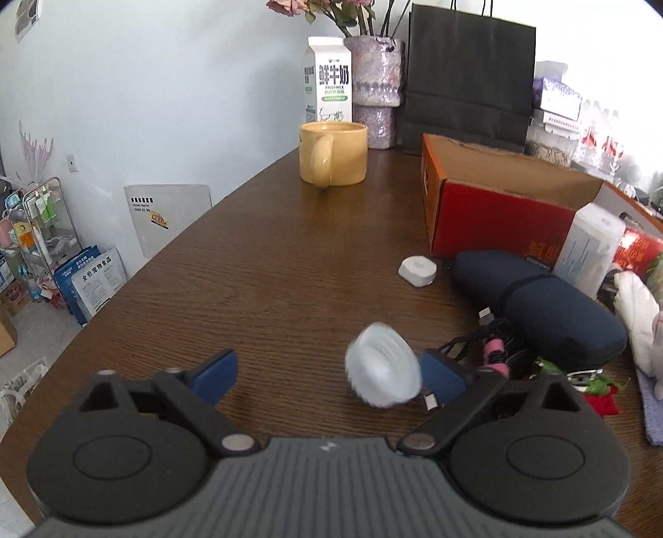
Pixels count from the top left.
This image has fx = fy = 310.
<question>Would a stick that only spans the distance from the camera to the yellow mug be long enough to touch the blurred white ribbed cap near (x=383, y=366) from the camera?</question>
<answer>yes</answer>
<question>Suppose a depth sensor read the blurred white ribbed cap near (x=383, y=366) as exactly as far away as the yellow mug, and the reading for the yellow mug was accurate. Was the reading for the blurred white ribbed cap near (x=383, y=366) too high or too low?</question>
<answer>too high</answer>
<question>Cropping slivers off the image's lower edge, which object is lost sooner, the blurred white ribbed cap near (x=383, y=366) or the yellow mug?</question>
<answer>the blurred white ribbed cap</answer>
